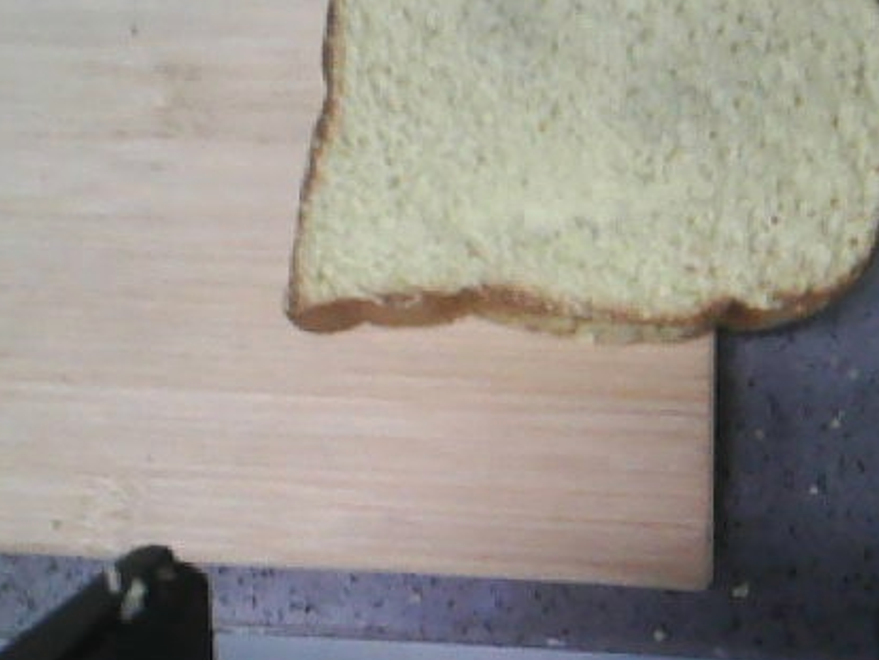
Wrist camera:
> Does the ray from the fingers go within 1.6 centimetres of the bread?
no
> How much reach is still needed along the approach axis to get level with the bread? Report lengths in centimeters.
To be level with the bread, the gripper must still advance 15 centimetres.
